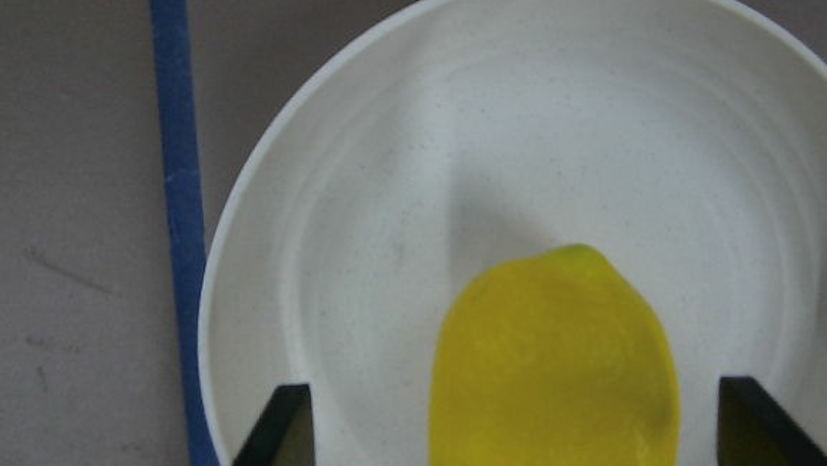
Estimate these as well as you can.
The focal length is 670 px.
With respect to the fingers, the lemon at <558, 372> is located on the right.
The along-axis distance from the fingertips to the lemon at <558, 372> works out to 17 millimeters.
